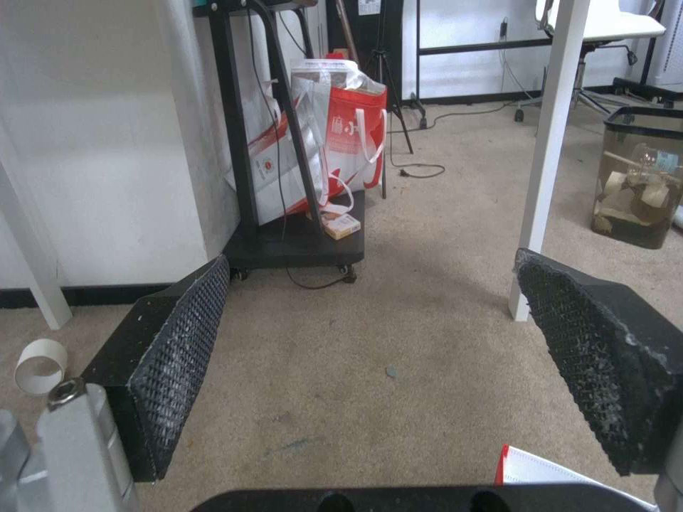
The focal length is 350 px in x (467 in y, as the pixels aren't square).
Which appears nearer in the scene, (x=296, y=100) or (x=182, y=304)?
(x=182, y=304)

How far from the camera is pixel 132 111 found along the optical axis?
0.78 metres

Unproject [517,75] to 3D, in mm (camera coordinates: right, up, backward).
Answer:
(1284, 1012, -2509)

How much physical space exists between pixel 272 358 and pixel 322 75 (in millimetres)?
719

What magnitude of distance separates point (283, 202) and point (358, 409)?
49.9cm

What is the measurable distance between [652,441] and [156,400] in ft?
0.35

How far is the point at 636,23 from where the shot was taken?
172.8cm

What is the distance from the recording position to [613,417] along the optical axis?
8.1 cm

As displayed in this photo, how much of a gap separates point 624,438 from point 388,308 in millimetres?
833

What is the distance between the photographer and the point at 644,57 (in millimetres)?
2280

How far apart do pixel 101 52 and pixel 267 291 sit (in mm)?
564

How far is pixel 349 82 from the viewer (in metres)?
1.11

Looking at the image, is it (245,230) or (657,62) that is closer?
(245,230)

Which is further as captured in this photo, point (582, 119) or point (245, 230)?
point (582, 119)

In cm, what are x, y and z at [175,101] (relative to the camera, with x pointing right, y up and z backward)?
(-37.3, 26.6, -77.2)

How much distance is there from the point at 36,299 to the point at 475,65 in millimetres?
2660

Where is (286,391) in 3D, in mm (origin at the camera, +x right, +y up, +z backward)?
(-120, -215, -752)

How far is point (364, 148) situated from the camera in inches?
42.75

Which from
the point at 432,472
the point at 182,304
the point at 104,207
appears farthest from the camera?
the point at 104,207

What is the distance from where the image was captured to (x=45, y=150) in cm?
82.0

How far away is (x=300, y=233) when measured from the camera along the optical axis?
102.4 centimetres

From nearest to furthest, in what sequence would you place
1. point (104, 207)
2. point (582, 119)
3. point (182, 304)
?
point (182, 304) < point (104, 207) < point (582, 119)

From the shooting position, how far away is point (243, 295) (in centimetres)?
98.5
